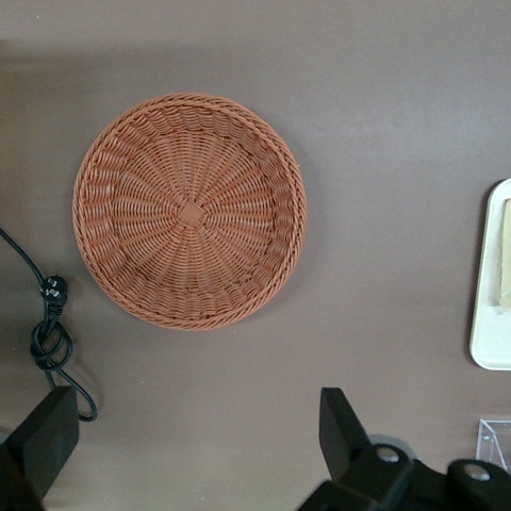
The gripper should point straight at the reddish-brown woven basket at column 190, row 213. How far must it move in each in-plane direction? Reply in plain English.

4.3 cm to the left and 5.0 cm up to line up with the reddish-brown woven basket at column 190, row 213.

how far forward must the claw go to be level with the reddish-brown woven basket at column 190, row 213
Tell me briefly.

It's 40.5 cm.

